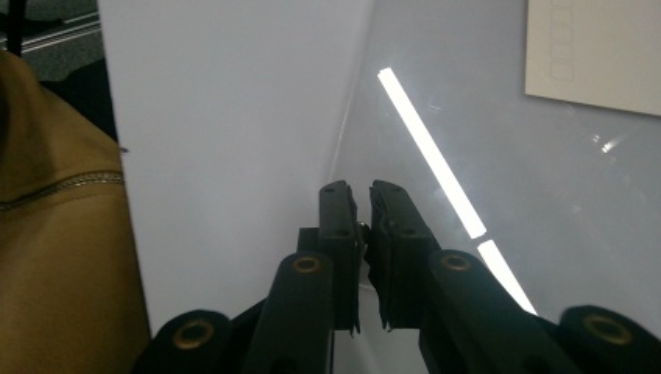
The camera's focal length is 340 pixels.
1. I need the actual distance from point <88, 342> to point <53, 217>, not the on-screen one. (in millimetres) Digits only.
64
2. Tell me how far into the scene point <88, 342> sits, measured from the camera. (in millimetres) Digits only.
143
3. Tell me how far it is between point <599, 270> and point <64, 181>. (in millimetres) Digits only.
245
4. Using depth, how far is point <349, 242> from point <409, 133> in millimetres? Digits only.
78
